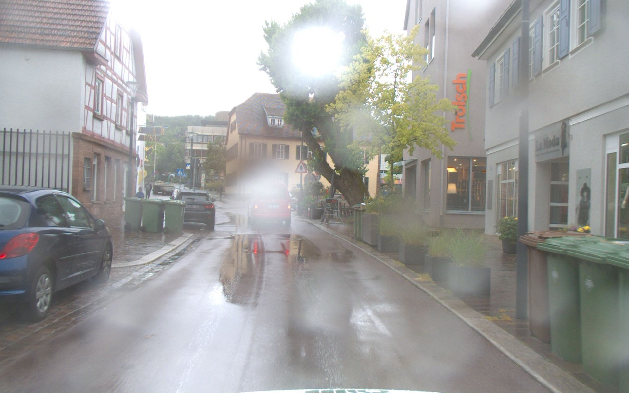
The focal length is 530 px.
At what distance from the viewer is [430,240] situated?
9540 mm

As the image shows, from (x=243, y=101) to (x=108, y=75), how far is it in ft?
143

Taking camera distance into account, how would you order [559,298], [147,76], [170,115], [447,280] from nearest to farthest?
1. [559,298]
2. [447,280]
3. [147,76]
4. [170,115]

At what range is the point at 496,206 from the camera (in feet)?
55.9

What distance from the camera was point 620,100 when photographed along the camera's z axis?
9120 mm

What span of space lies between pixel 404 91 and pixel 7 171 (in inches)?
522

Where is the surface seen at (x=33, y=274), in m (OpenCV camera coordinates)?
(-3.15, 0.85, 5.82)

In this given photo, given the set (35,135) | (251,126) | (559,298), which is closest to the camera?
(559,298)

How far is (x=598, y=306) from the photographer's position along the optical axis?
14.2ft

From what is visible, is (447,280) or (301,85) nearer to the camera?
(447,280)

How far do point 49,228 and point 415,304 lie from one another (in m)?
4.68

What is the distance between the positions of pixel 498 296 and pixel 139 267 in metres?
6.56

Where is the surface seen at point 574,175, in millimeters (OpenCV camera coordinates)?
(5302, -360, 11009)

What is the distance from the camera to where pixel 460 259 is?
8.11 metres

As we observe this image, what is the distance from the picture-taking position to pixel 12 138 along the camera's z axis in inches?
695

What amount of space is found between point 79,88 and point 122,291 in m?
12.2

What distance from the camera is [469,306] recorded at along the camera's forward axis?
7398mm

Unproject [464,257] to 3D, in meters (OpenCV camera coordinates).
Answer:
(2.21, 0.93, 8.08)

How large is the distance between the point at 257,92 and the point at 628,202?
59.7m

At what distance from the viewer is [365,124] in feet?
49.8

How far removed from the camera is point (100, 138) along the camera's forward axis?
805 inches

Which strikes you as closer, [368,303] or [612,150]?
[368,303]

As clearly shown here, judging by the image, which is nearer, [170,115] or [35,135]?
[35,135]
